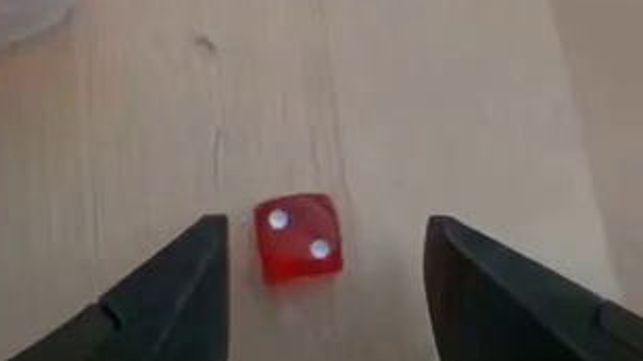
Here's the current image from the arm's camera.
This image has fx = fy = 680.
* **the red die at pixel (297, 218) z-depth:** 12 cm.
